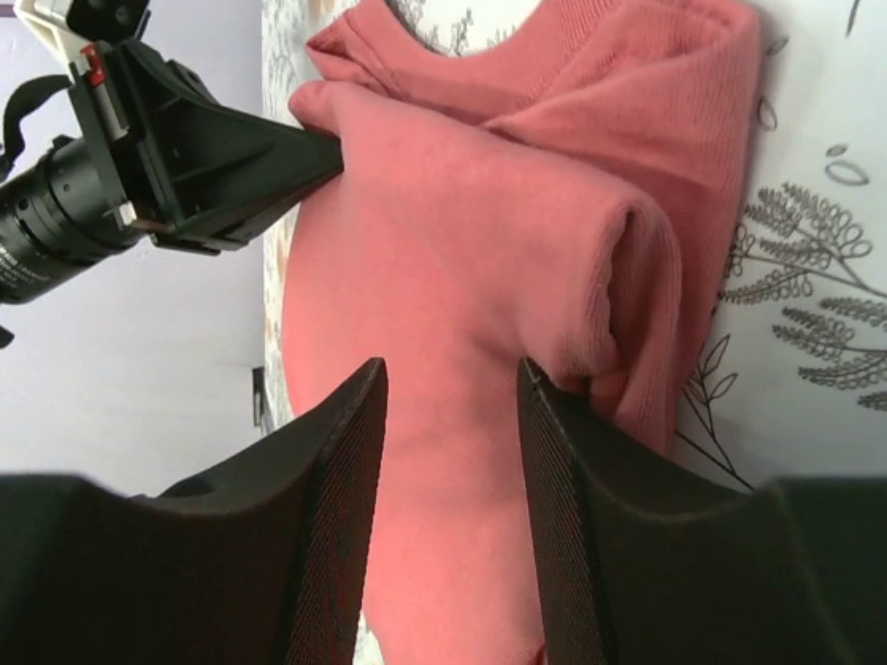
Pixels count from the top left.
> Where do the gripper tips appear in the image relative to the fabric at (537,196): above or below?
below
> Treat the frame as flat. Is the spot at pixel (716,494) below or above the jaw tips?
below
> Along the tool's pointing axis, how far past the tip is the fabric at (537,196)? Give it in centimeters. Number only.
0.8
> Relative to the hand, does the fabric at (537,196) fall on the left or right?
right
